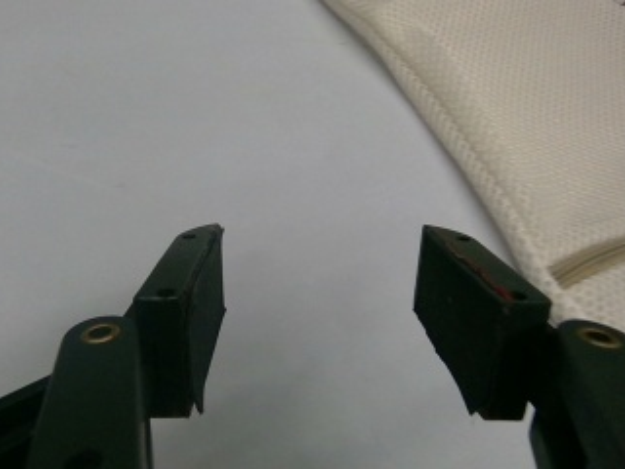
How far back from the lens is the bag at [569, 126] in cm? Around 22.7 centimetres.
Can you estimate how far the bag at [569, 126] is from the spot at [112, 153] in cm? That's roughly 22.4 centimetres.
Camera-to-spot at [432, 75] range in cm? It's roughly 22.3 centimetres from the lens.
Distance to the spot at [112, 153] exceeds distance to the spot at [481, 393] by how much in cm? 9.8 centimetres behind.
